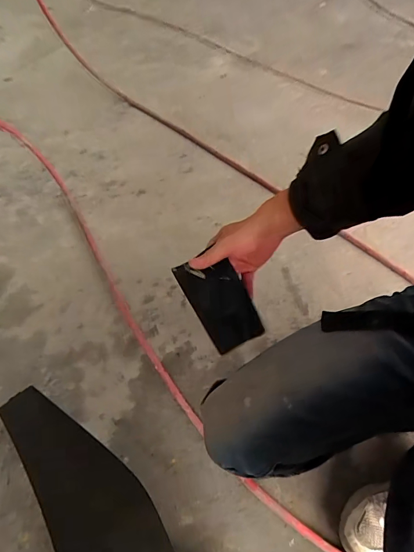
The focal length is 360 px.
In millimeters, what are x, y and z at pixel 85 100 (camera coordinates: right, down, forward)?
(-378, -538, 1227)

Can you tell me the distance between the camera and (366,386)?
398 millimetres

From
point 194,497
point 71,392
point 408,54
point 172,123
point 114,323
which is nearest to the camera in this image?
point 194,497

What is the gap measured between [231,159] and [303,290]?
0.512 metres

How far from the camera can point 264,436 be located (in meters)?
0.403

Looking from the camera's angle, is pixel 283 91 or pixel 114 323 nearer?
pixel 114 323

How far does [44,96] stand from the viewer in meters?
1.288

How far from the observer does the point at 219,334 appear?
1.532ft

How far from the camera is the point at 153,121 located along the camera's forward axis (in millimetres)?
1226

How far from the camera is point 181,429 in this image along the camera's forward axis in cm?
64.8

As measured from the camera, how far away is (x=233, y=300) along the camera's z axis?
0.490 metres

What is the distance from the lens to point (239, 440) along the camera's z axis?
40.8 centimetres

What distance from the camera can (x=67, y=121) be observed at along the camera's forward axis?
3.990 feet

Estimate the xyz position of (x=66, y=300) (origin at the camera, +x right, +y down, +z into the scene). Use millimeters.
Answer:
(-311, 59, 814)

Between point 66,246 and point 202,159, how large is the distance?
474 millimetres

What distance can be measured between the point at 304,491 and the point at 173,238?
637 mm

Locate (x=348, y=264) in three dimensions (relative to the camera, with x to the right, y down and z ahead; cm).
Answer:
(35.1, -2.4, 89.0)

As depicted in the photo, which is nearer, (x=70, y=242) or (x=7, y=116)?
(x=70, y=242)

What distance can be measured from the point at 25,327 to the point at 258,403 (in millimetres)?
582

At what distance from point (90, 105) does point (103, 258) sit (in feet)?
1.934

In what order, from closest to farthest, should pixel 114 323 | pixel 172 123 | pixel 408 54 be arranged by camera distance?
pixel 114 323 < pixel 172 123 < pixel 408 54

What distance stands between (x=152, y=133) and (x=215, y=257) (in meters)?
0.833

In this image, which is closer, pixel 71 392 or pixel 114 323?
pixel 71 392
